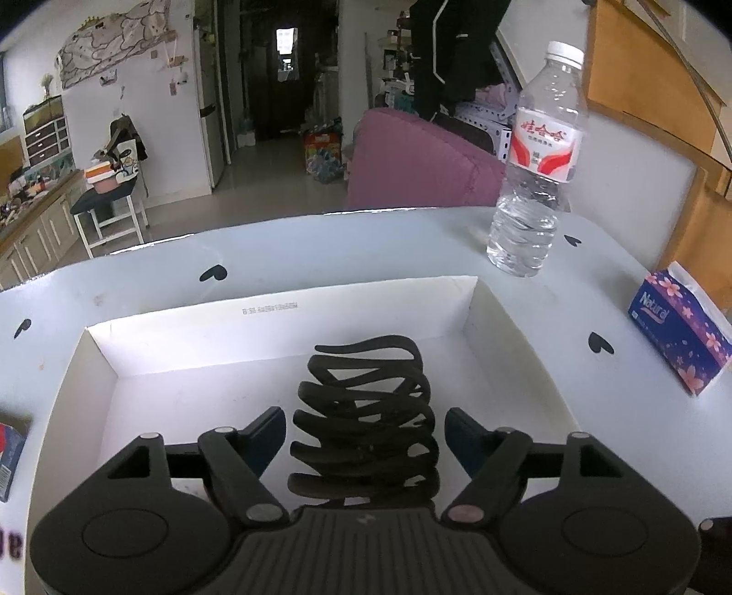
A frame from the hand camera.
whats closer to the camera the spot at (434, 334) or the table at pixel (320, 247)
the spot at (434, 334)
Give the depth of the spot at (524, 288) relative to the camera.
~28.4 centimetres
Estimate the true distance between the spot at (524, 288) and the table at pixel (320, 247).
~19.2 centimetres
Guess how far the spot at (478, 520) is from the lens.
~5.7 centimetres
